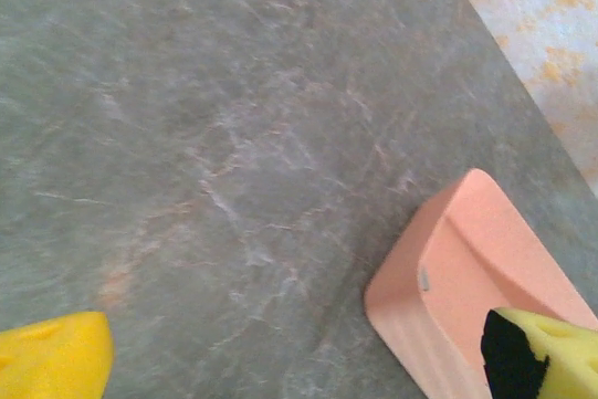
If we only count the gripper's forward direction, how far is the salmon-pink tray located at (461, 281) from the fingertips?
16 centimeters

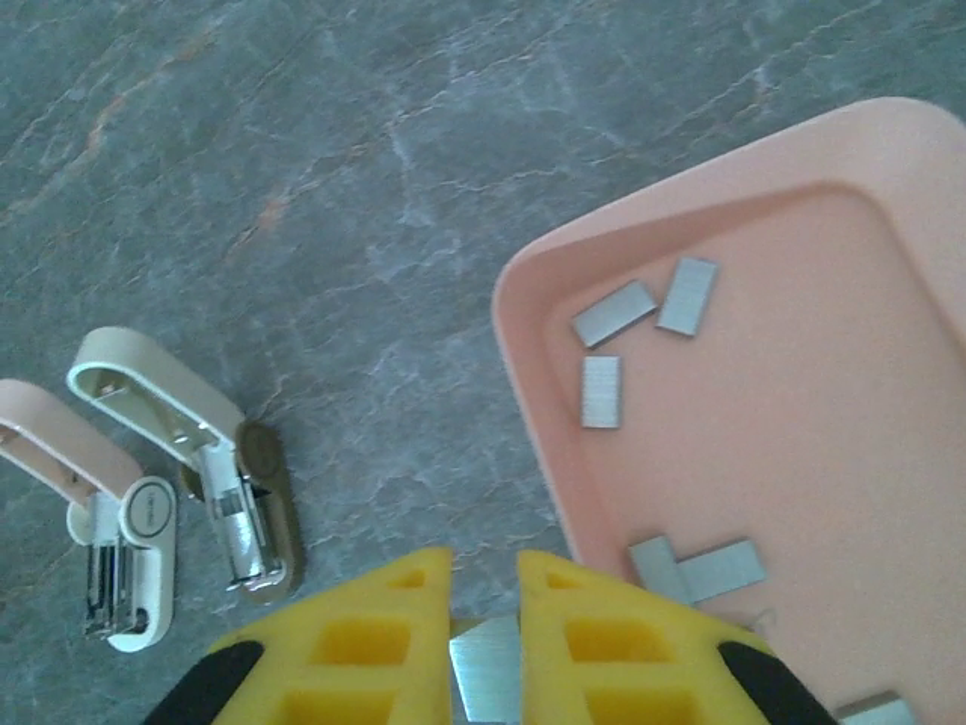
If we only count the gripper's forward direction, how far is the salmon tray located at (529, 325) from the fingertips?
11 centimeters

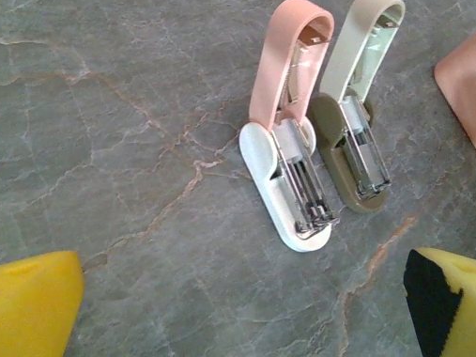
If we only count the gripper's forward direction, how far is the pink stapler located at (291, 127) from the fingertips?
9 centimeters

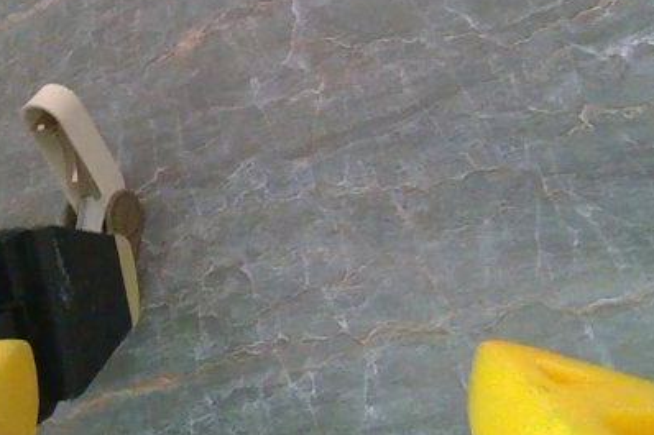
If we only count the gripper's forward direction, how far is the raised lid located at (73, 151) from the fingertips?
17 centimeters

